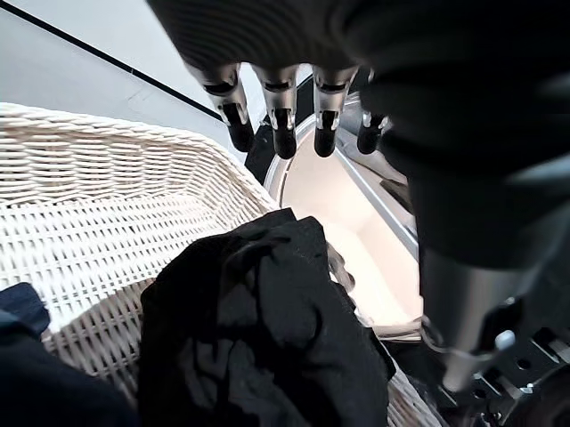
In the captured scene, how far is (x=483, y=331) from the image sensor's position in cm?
8.6

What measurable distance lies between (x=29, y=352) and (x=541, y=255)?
0.718ft

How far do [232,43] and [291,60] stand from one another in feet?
0.053

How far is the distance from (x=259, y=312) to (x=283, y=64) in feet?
0.396

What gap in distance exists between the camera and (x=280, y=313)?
0.153 metres

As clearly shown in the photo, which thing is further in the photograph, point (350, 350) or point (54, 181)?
point (54, 181)

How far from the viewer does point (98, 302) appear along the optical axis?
0.722 feet

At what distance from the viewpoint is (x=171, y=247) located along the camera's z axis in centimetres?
29.3

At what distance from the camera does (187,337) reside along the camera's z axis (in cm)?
16.8

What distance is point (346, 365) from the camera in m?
0.143

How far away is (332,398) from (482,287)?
0.311 feet

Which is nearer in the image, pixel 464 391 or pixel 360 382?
pixel 360 382

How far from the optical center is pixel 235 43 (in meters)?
0.073

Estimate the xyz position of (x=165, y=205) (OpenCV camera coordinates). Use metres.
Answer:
(-0.148, -0.029, 0.327)

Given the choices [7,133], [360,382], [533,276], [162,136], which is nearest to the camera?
[533,276]

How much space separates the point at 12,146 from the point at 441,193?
29.6cm

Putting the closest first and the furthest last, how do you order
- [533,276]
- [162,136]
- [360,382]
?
[533,276] → [360,382] → [162,136]

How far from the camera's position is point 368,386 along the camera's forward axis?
0.144 m

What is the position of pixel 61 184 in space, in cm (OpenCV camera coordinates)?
(-20.9, -4.1, 25.5)

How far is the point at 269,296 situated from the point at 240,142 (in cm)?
8.9

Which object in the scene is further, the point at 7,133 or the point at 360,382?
the point at 7,133

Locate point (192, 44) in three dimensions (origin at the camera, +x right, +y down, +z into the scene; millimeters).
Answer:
(-27, -51, 77)

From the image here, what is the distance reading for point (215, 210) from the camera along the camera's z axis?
360 millimetres
